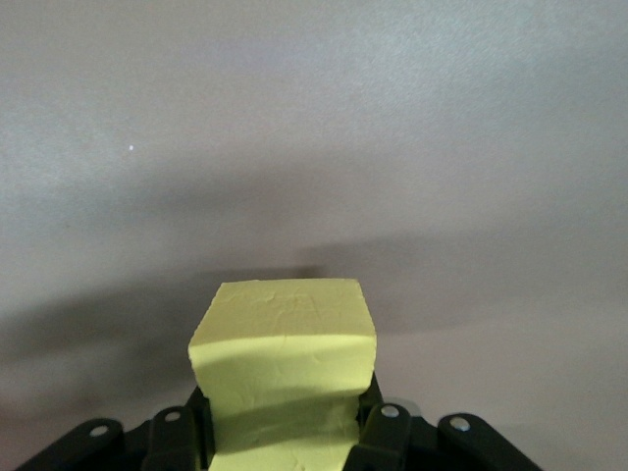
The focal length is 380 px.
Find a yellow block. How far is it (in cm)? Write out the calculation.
Position in the image: (282, 348)
Endpoints: (195, 374), (371, 374)
Apparent span = 371 - 195 = 176 px
Actual span ≈ 5.8 cm
Distance from the camera = focal length · actual span / apparent span = 380 · 5.8 / 176 = 12.5 cm
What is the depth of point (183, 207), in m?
0.21
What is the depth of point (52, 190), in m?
0.21
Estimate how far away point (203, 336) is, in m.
0.12
